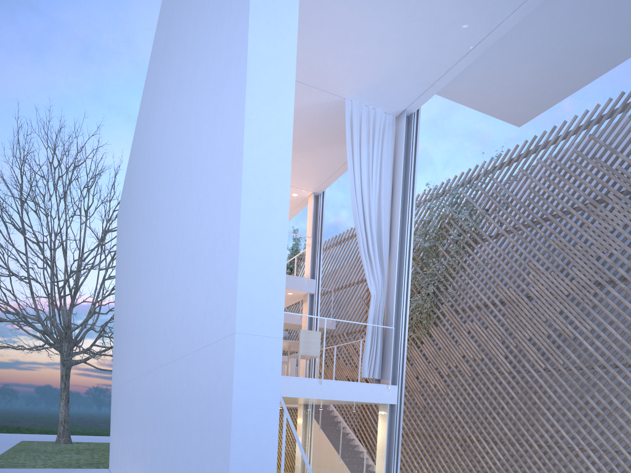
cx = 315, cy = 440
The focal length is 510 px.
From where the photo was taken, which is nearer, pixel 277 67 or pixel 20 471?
pixel 277 67

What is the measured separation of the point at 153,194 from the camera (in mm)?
4262

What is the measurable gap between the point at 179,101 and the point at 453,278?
13.2 feet

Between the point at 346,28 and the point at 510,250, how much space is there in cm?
290

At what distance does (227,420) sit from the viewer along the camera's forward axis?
196 cm

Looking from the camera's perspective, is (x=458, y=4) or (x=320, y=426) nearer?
(x=458, y=4)

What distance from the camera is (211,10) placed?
2427 millimetres

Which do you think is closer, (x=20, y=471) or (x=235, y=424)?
(x=235, y=424)

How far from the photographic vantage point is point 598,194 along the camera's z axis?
15.4 ft

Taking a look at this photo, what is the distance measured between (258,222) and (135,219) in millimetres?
4469

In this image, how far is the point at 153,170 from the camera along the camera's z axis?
4305 mm

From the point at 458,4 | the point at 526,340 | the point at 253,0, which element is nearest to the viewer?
the point at 253,0

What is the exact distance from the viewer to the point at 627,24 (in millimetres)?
3573

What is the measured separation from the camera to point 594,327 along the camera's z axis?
4.70 m

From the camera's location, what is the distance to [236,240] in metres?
1.91

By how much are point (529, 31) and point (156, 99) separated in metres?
2.92

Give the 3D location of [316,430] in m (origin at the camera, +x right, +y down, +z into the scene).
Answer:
(0.01, -0.15, 7.81)

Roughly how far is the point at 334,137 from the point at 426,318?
2565mm

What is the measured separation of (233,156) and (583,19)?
3252 mm

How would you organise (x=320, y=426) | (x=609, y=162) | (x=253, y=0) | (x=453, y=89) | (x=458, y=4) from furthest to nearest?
(x=320, y=426) > (x=609, y=162) > (x=453, y=89) > (x=458, y=4) > (x=253, y=0)

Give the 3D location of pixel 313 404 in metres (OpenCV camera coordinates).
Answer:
(-0.03, -0.42, 5.97)

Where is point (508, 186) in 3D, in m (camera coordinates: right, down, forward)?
(2.14, -2.81, 5.62)

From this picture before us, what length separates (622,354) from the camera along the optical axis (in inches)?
177
